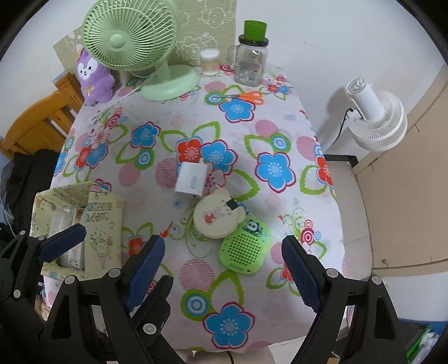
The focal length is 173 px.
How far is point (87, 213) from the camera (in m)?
0.184
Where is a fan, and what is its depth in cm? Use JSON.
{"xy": [170, 83], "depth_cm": 38.3}
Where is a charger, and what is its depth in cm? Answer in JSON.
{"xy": [192, 179], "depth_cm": 27.8}
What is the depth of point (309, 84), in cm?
52.2
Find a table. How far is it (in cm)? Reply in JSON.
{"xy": [279, 135], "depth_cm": 34.3}
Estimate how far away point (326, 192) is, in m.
0.298
